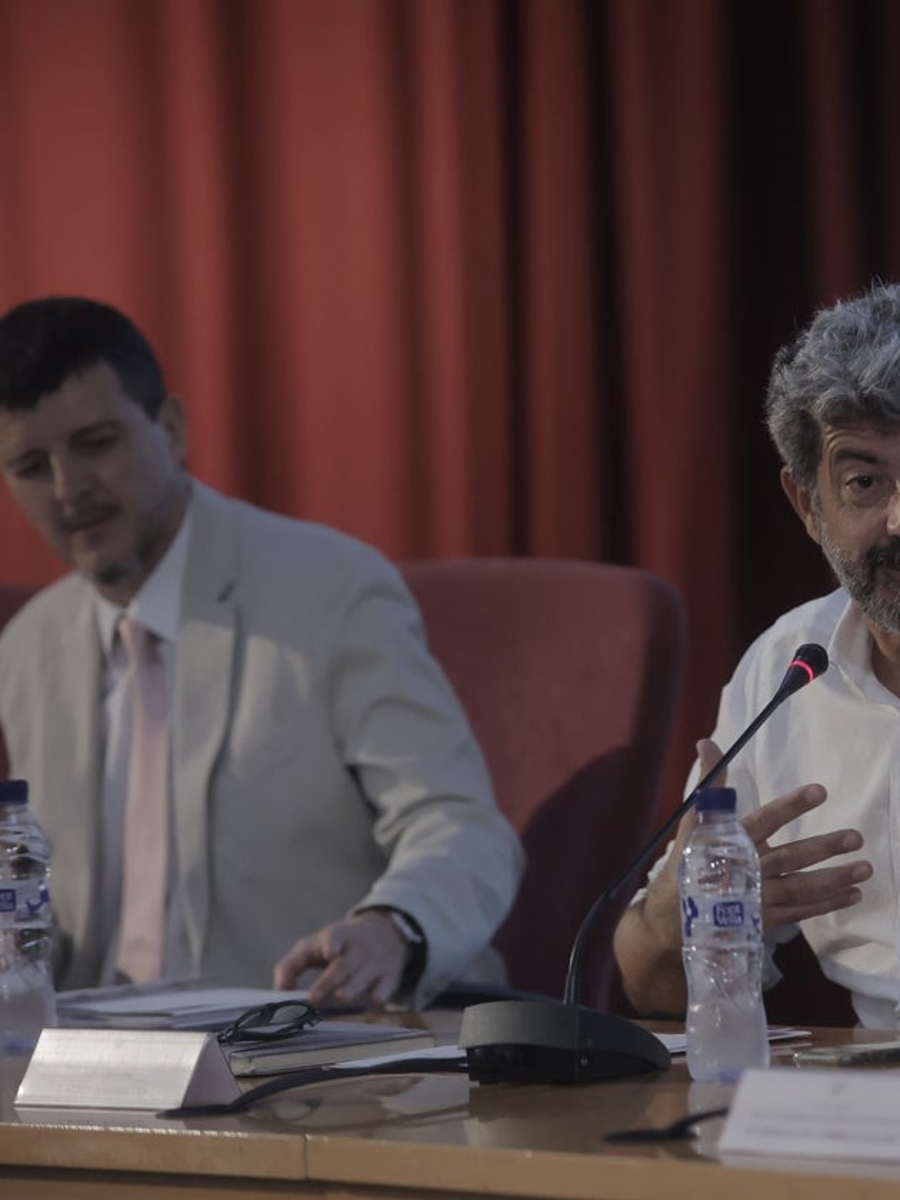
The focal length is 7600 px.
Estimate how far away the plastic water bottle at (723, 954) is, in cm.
514.0
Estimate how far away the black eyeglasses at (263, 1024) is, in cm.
534.0
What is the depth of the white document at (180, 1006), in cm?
554.2
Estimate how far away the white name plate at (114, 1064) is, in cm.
509.3
